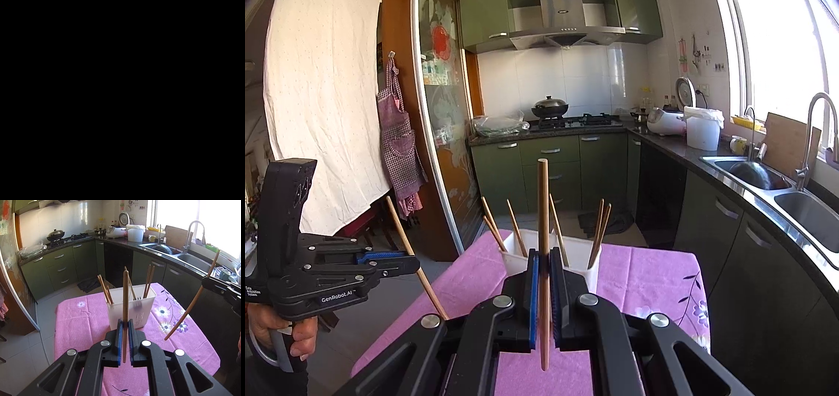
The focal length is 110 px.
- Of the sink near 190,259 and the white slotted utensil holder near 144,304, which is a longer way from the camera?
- That's the sink.
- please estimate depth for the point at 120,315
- It's about 308 millimetres away.
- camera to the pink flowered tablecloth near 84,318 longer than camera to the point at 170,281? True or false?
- False.
